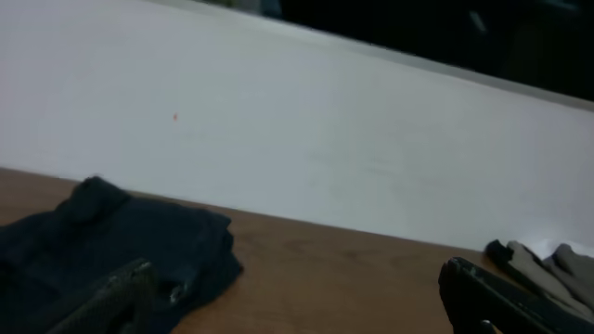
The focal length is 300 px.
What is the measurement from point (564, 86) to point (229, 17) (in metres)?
0.704

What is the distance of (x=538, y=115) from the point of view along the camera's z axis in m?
0.609

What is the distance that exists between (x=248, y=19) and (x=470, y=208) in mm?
601

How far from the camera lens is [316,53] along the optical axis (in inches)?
21.67

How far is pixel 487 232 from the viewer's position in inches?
27.02

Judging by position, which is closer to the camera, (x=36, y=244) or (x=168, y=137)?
(x=36, y=244)

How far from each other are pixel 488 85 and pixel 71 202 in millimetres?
749

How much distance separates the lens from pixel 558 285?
1.905 feet

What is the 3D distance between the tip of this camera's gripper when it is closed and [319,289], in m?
0.389

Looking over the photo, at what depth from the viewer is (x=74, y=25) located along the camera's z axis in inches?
20.41

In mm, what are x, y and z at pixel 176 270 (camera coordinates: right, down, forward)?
(-138, 115, 337)

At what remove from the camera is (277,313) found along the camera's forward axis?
1.279 ft

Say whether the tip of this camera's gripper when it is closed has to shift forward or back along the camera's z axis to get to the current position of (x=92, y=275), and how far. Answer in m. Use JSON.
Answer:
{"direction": "forward", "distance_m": 0.248}

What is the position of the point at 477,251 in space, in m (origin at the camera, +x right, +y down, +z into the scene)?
(0.416, 0.197, 0.700)

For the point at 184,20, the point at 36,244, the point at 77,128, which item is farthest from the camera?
the point at 77,128

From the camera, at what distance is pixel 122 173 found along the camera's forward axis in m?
0.601

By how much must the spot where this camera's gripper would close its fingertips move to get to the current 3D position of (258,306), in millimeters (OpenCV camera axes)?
(-53, 148, 298)

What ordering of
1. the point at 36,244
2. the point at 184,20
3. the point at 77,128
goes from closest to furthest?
the point at 36,244 < the point at 184,20 < the point at 77,128

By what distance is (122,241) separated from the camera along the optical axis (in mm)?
406

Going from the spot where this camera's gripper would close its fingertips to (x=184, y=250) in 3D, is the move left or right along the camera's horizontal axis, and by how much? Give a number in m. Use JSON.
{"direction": "left", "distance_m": 0.145}

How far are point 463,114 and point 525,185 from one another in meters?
0.229

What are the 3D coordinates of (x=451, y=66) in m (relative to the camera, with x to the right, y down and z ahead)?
(0.308, -0.206, 0.608)

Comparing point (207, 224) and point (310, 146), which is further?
point (310, 146)

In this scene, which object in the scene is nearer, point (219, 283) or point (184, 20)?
point (219, 283)

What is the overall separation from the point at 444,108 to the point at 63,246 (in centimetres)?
65.5

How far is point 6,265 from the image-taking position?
32.6 cm

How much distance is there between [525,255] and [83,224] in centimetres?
84.8
